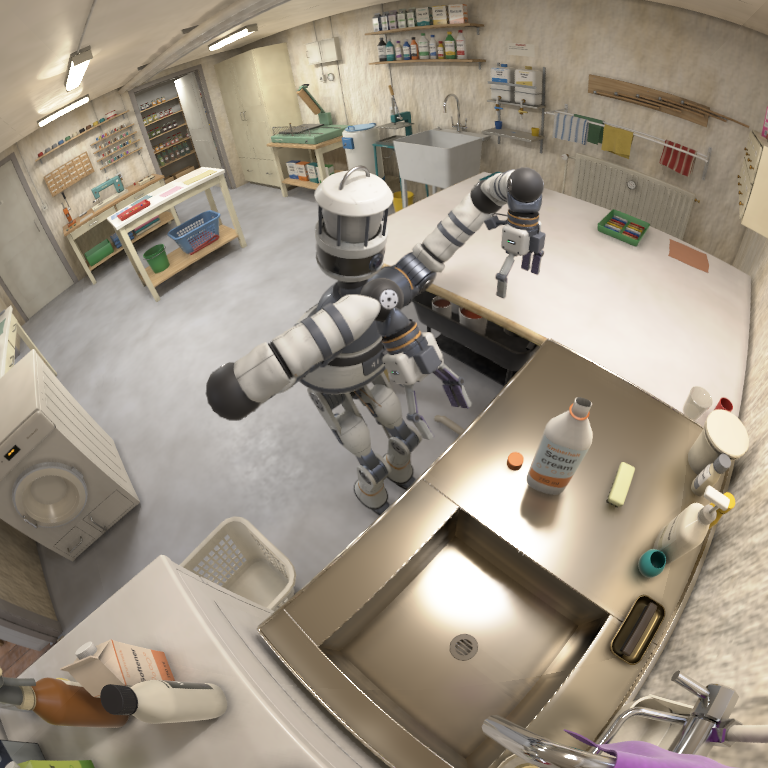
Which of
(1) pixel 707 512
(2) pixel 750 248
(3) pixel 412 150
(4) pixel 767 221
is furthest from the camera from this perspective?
(3) pixel 412 150

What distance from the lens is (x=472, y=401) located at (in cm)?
201.3

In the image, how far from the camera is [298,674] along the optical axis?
54.1 centimetres

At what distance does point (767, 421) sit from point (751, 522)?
0.286 m

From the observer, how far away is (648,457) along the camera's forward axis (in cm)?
73.2

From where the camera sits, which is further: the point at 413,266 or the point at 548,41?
the point at 548,41

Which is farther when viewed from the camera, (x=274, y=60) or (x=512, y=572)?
(x=274, y=60)

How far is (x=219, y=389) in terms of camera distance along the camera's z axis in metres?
0.528

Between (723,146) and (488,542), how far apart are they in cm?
267.1

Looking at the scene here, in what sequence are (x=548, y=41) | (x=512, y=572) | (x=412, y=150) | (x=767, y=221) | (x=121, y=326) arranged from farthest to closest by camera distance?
(x=121, y=326) > (x=412, y=150) > (x=548, y=41) > (x=767, y=221) > (x=512, y=572)

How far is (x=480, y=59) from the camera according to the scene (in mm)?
2160

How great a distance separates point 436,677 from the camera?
65.0cm

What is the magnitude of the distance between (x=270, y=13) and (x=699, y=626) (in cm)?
377.6

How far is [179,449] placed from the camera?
6.587 feet

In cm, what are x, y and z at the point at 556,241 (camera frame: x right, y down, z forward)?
(68.8, -56.8, 138.1)

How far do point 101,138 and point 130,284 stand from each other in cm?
208.6

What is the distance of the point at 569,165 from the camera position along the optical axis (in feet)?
7.758

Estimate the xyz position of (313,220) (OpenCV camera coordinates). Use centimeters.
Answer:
(-72.9, -169.1, 375.0)

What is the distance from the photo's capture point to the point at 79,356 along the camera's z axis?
279.3 cm

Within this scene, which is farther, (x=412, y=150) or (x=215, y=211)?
(x=215, y=211)

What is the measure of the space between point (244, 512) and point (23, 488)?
110.1cm

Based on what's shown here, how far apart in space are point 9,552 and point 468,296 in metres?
2.621

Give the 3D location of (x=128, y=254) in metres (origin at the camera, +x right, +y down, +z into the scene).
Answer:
(-2.493, -1.264, 3.096)
